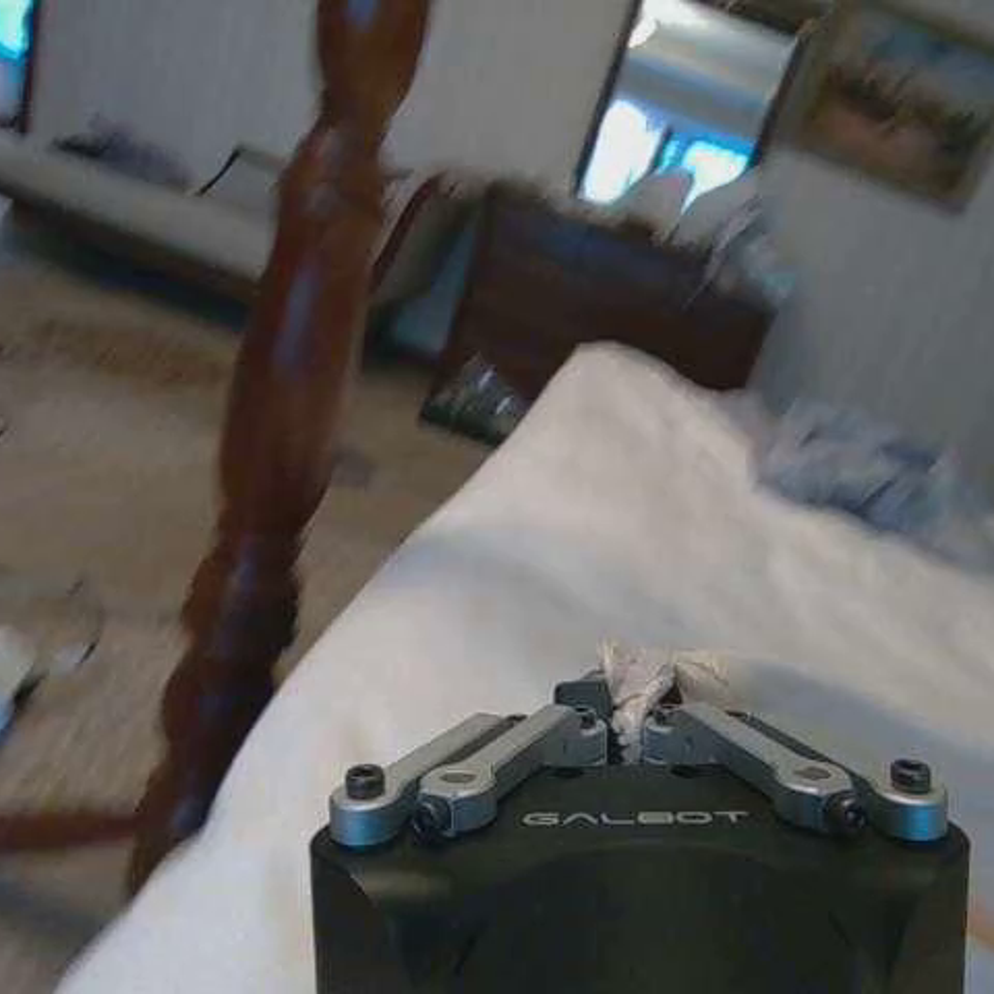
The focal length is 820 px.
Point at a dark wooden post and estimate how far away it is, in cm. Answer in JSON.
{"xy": [299, 351], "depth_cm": 63.8}
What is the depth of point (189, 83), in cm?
343.9
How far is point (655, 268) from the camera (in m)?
3.02
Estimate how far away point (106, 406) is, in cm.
216.7
